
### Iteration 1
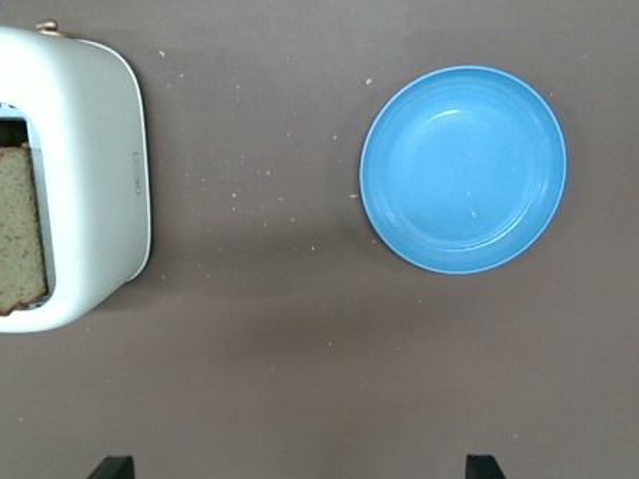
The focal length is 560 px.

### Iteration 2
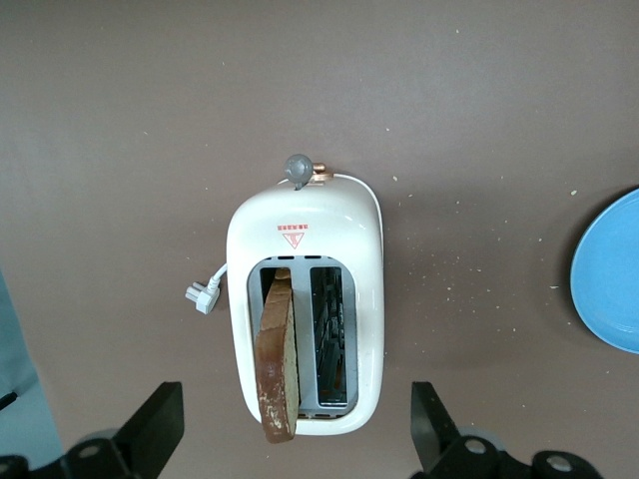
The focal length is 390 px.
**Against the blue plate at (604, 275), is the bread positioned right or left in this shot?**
Left.

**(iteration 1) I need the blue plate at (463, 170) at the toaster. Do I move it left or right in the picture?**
Left.

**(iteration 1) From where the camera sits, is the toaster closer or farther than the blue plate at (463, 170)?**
Closer.

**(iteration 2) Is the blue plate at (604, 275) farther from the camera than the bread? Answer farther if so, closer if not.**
Farther.

